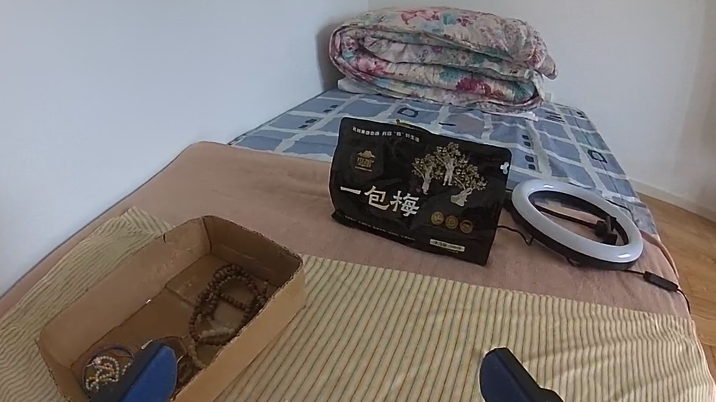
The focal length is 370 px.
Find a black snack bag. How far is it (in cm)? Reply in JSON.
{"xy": [418, 195], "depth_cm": 46.0}
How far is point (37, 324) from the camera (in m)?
0.36
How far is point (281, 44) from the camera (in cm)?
94.5
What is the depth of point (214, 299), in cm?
39.0
